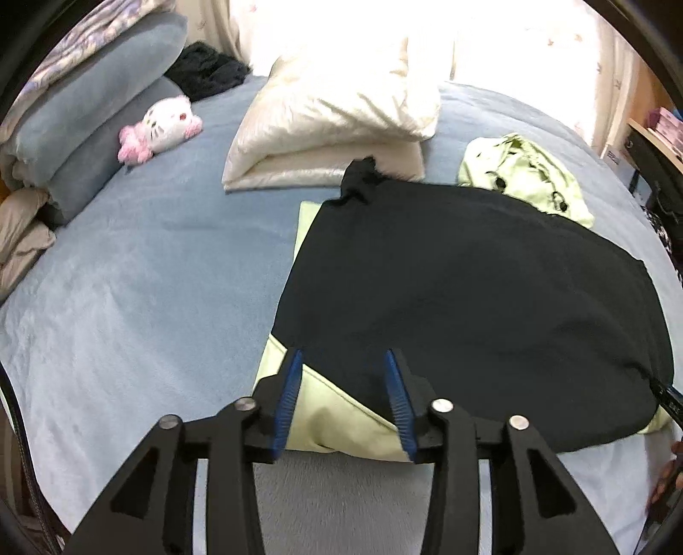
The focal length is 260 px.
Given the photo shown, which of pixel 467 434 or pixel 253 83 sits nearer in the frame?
pixel 467 434

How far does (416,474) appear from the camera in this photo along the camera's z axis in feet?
0.43

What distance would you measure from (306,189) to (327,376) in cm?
24.2

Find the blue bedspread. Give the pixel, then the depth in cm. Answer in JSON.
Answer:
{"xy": [150, 278], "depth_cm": 24.1}

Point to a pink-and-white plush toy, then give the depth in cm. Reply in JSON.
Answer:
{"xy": [160, 128], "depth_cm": 41.2}

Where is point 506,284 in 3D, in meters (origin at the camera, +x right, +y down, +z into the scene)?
(0.146, -0.004, 0.199)

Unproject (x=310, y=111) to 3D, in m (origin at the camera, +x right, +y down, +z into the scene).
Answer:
(-0.032, -0.193, 0.236)

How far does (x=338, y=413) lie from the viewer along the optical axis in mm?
144

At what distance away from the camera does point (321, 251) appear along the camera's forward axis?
0.736 feet

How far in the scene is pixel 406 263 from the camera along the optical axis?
0.22 metres

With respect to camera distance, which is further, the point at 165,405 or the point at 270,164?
the point at 270,164

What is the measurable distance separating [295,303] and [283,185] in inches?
7.73

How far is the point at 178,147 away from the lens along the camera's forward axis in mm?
457

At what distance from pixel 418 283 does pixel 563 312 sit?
6.05 inches

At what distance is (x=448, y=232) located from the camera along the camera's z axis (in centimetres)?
23.6

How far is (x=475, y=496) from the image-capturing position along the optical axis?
4.0 cm

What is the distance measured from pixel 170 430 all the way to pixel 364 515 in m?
0.13

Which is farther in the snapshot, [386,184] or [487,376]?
[386,184]

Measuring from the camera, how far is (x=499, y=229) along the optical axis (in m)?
0.24

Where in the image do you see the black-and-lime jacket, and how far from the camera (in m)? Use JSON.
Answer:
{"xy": [448, 299], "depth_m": 0.195}
